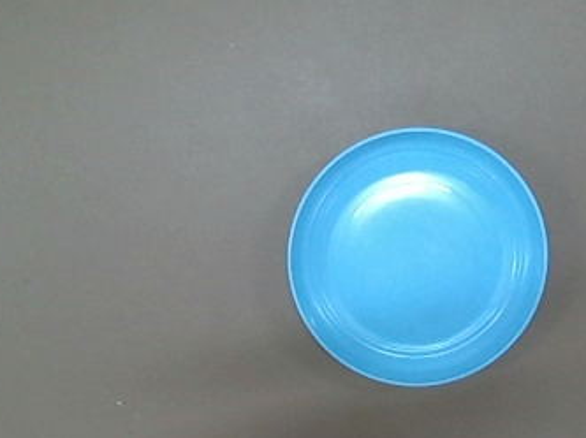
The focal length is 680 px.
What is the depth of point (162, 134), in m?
0.532
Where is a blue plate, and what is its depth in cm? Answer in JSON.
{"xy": [419, 233], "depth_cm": 53.4}
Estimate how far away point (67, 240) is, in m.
0.548
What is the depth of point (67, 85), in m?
0.527
